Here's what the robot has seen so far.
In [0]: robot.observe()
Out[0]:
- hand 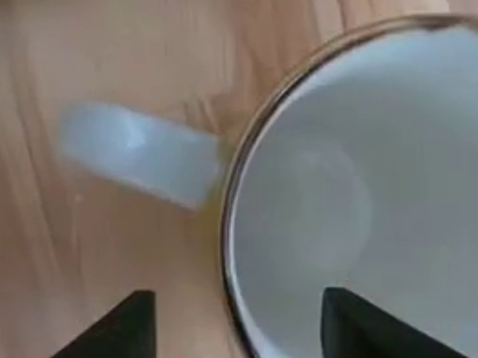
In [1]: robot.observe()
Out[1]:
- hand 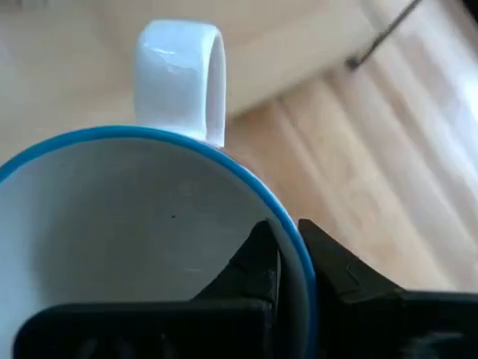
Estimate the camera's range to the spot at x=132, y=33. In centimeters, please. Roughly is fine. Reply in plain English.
22 centimeters.
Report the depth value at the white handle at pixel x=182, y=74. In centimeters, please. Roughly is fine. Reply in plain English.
It's 11 centimeters away.
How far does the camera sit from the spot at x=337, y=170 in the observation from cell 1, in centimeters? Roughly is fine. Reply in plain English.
It's about 27 centimeters away.
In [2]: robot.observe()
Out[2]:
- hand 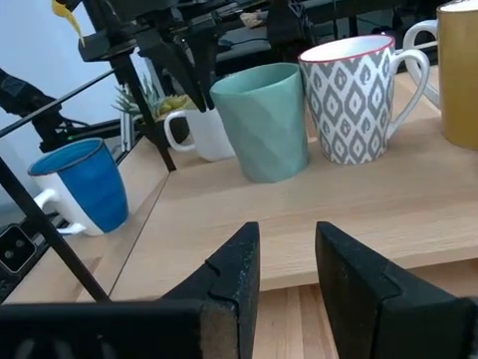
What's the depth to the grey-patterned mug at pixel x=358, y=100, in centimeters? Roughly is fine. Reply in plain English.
Approximately 27 centimeters.
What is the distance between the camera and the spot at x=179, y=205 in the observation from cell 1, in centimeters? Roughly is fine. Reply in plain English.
It's about 11 centimeters away.
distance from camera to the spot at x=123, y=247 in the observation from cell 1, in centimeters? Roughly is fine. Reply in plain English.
The depth is 11 centimeters.
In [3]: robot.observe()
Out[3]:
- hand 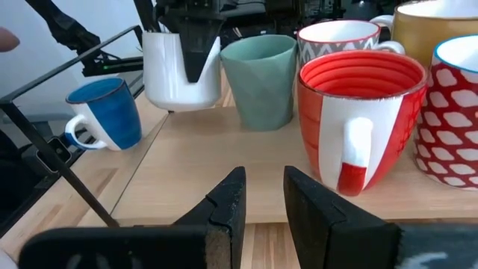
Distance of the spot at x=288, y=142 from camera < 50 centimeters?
yes
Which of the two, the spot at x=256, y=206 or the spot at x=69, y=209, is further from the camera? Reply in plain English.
The spot at x=69, y=209 is the farther one.
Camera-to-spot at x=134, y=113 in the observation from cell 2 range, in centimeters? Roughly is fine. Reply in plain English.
I'd say 66 centimeters.
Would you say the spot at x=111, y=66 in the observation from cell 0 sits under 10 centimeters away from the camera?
no
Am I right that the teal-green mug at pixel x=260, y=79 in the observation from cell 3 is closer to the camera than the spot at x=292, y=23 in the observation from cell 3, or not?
yes
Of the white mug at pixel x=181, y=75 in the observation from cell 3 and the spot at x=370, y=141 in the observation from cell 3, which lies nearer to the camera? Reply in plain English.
Closer: the spot at x=370, y=141 in the observation from cell 3
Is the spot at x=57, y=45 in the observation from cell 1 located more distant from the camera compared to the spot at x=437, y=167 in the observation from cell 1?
no
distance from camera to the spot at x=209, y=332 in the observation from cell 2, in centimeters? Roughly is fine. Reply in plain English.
The depth is 4 centimeters.
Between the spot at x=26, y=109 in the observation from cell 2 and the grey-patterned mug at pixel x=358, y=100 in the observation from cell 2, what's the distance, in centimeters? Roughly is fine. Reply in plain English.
Just about 82 centimeters.
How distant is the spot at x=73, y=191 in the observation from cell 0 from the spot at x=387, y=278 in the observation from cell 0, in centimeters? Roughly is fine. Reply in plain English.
Roughly 13 centimeters.
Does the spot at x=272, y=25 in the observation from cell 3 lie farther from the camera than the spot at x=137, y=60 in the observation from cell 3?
no
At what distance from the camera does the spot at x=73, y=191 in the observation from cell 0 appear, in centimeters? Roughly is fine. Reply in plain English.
About 22 centimeters.
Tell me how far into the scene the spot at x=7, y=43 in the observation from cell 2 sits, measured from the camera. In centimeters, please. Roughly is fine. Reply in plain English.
I'd estimate 174 centimeters.
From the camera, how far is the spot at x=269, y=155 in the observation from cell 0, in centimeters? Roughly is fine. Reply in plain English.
Looks like 24 centimeters.
